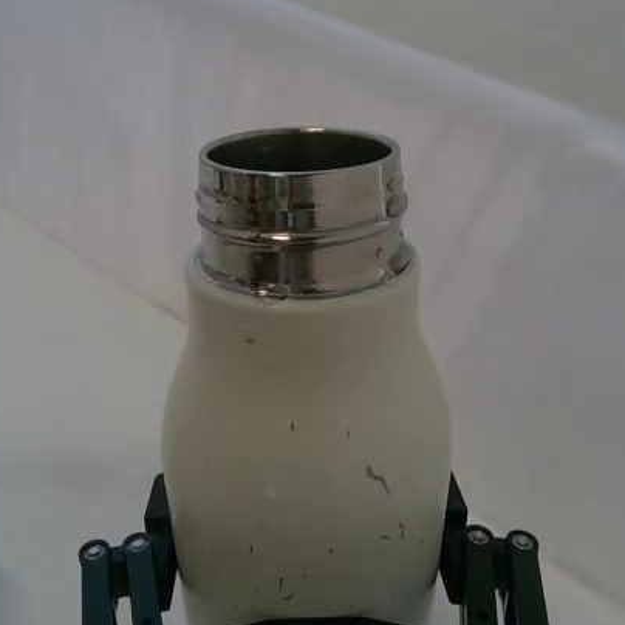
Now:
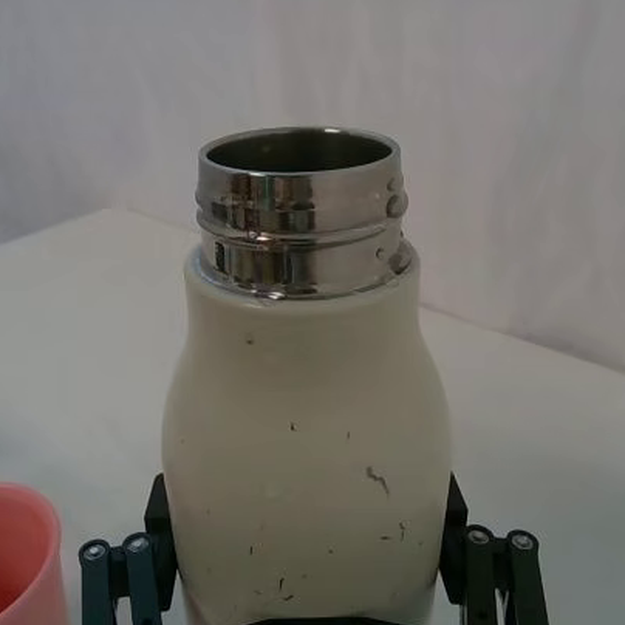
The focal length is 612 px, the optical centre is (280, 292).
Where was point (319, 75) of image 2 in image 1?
[203, 131]
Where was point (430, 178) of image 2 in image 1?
hidden
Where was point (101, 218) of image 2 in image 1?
out of view
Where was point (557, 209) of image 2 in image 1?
hidden
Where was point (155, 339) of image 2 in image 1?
out of view
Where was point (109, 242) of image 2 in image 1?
out of view
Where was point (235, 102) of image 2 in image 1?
[119, 128]
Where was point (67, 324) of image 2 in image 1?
out of view
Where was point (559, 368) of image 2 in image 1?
hidden
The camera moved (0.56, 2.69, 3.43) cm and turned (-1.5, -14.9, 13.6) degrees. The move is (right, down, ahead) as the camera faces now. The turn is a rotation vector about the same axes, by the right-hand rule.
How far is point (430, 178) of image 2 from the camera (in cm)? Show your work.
Same point in image 1: hidden, so can't triangulate
Depth ~ 46.8 cm
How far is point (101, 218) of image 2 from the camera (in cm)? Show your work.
Same point in image 1: out of view, so can't triangulate
Depth ~ 74.8 cm
